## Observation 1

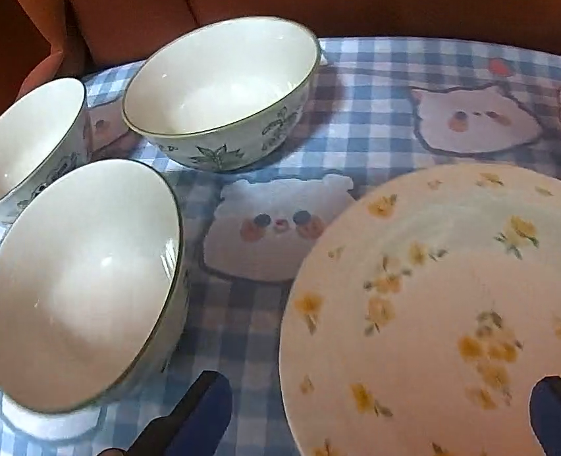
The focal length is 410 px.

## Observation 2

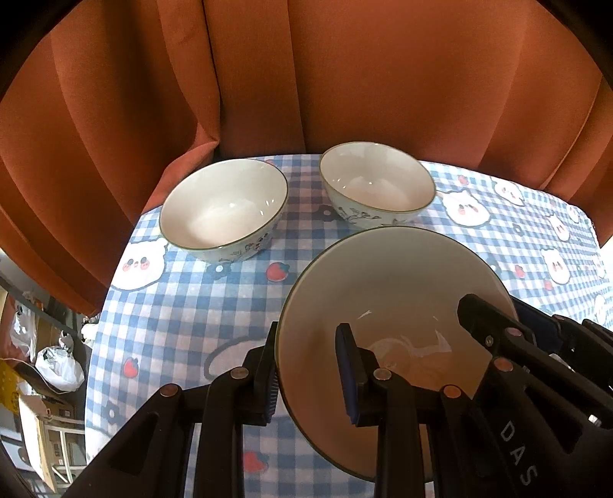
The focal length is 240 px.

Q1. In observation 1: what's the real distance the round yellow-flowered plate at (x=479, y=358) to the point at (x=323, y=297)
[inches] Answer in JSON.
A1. {"answer_in": 3.2}

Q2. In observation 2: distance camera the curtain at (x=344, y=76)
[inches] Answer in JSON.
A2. {"answer_in": 9.2}

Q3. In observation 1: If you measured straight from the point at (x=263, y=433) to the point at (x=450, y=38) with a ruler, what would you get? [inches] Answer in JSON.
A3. {"answer_in": 14.1}

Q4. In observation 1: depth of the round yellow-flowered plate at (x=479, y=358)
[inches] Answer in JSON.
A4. {"answer_in": 6.7}

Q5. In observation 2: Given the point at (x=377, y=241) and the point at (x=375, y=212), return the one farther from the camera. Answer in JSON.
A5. {"answer": "point at (x=375, y=212)"}

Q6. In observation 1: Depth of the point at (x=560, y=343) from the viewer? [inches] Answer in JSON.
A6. {"answer_in": 6.4}

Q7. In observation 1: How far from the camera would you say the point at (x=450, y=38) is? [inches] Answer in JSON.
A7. {"answer_in": 13.0}

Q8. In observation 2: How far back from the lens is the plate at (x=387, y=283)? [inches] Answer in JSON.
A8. {"answer_in": 5.2}

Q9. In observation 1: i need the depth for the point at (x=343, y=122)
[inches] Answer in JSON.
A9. {"answer_in": 11.3}

